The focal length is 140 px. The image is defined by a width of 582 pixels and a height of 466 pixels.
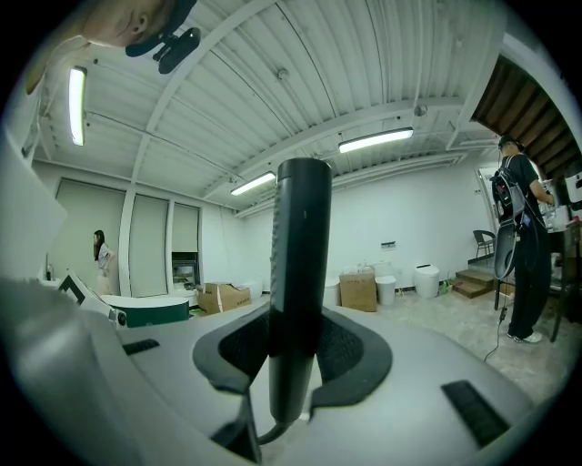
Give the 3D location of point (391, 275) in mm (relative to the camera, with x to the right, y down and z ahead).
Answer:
(1885, 821, 2233)

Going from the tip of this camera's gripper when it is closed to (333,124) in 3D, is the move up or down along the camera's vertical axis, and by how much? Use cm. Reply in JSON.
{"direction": "up", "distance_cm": 160.1}

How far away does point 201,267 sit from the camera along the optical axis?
3024 millimetres

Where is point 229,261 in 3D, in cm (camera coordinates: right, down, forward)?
(-185.6, 85.3, 374.9)

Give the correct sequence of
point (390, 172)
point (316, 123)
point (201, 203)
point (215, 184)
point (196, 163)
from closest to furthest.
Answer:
point (316, 123), point (196, 163), point (390, 172), point (215, 184), point (201, 203)

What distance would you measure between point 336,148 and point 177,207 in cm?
388.7

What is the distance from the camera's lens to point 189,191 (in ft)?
9.268

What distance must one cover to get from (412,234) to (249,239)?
4414 millimetres

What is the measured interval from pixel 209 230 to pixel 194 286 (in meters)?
1.527

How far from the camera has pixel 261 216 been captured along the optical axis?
4.247 metres

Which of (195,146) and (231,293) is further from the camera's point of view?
(231,293)

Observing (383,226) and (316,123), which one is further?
(383,226)

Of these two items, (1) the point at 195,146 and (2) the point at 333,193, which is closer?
(1) the point at 195,146

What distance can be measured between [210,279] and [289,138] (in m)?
3.620

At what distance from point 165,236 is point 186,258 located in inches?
30.48

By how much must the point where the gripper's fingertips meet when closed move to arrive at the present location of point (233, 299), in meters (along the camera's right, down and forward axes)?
(-1.148, 1.248, 2.259)

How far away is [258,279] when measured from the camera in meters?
3.694

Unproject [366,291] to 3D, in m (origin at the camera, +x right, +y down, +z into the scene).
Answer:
(1.166, 0.936, 1.914)

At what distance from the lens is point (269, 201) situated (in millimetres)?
3562

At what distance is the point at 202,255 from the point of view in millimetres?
3078

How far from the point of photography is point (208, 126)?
149.4cm

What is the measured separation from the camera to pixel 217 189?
9.337 ft

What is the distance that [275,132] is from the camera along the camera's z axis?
1852 mm

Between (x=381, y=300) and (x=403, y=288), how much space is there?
0.798 metres

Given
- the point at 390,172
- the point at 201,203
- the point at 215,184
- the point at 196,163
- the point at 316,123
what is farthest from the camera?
the point at 201,203

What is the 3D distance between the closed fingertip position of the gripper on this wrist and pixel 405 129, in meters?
2.564

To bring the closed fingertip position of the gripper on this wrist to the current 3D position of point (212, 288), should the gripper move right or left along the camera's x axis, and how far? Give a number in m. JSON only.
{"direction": "left", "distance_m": 1.489}
